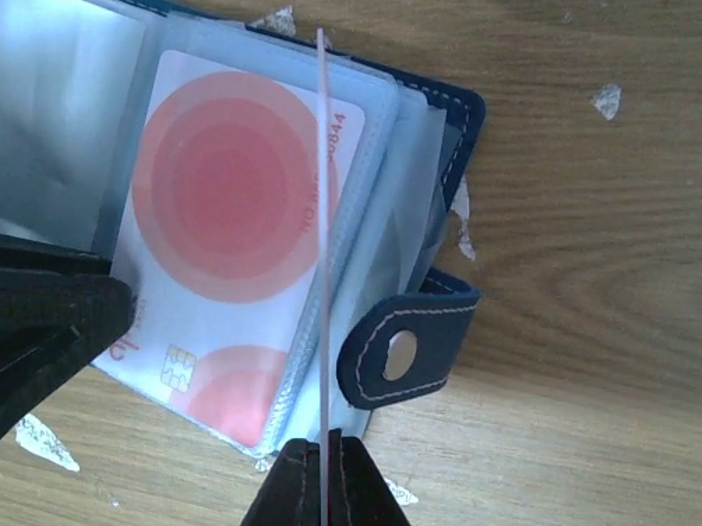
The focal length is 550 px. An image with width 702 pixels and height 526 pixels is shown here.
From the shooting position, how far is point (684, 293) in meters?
0.122

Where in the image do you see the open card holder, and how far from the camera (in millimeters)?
[420,325], 109 millimeters

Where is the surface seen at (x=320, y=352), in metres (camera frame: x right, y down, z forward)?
(-0.007, 0.020, 0.119)

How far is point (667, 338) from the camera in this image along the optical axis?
0.123m

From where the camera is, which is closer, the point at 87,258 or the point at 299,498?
the point at 299,498

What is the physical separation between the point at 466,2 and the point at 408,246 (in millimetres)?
56

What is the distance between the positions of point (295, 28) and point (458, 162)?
0.170 feet

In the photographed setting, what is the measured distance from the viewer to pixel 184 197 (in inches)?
5.12

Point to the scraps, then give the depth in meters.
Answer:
(45, 441), 0.168 meters

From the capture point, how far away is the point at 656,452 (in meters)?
0.127

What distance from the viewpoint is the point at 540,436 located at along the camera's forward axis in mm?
132

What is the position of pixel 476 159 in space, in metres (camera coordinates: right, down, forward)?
(0.029, -0.024, 0.128)

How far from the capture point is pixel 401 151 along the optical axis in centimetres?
11.8

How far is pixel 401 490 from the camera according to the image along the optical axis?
0.142m

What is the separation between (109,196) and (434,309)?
8.9 cm

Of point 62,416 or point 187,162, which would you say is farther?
point 62,416

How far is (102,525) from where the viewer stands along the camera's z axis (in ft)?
0.549

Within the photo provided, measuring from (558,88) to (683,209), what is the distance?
3.7cm

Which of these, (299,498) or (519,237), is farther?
(519,237)
